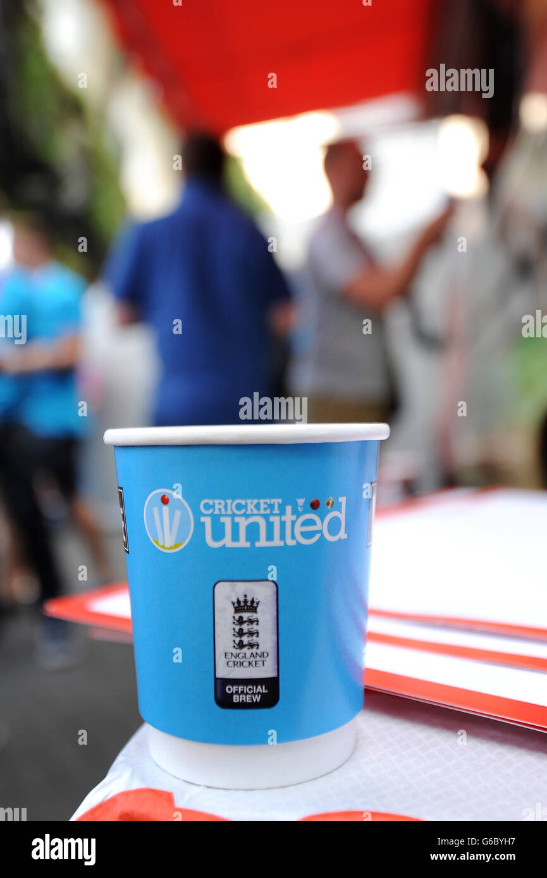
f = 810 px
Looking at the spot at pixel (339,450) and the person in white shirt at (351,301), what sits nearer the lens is the spot at pixel (339,450).
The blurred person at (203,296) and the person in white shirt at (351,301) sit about 0.50 m from each other.
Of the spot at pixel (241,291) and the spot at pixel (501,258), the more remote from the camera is the spot at pixel (501,258).
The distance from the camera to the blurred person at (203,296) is 2.45 m.
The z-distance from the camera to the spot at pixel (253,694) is 0.62 m.
